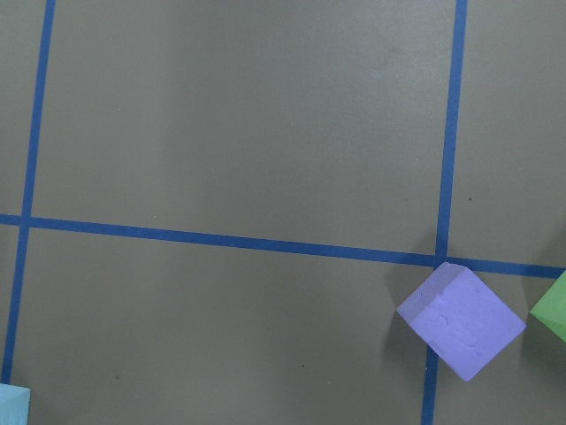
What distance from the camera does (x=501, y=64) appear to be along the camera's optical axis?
1.175 feet

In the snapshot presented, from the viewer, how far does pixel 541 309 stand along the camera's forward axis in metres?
0.333

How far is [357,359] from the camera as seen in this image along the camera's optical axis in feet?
1.177

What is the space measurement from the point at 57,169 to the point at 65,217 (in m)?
0.048

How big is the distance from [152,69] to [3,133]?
0.165 meters

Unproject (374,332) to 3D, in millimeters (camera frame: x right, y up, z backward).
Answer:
(80, -107, -358)

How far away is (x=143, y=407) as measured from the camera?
376mm

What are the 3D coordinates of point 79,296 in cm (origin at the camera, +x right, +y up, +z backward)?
(-19.4, -8.1, -38.8)

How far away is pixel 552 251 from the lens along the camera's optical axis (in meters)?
0.346

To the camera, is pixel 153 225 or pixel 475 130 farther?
pixel 153 225

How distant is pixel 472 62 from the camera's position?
0.361m

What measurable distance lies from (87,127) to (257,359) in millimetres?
274

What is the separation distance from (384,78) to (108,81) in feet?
0.862

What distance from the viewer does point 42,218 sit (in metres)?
0.396

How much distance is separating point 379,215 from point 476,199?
0.084 metres

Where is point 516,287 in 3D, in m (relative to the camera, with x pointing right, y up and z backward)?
(0.199, -0.065, -0.348)

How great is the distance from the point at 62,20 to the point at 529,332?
20.54 inches

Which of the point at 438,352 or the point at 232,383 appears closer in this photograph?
the point at 438,352

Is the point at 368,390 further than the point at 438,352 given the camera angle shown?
Yes

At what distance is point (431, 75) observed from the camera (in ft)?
1.194

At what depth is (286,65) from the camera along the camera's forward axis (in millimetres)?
378
